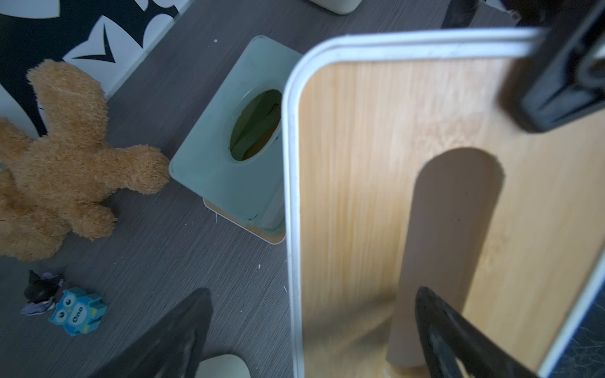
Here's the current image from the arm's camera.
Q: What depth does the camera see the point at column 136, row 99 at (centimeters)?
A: 44.4
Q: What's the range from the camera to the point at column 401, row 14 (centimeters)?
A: 47.1
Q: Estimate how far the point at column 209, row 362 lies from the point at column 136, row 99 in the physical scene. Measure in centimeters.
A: 48.8
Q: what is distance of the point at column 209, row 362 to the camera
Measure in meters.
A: 0.329
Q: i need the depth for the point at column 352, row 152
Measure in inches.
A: 3.0
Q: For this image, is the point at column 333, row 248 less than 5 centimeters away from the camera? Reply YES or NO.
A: NO
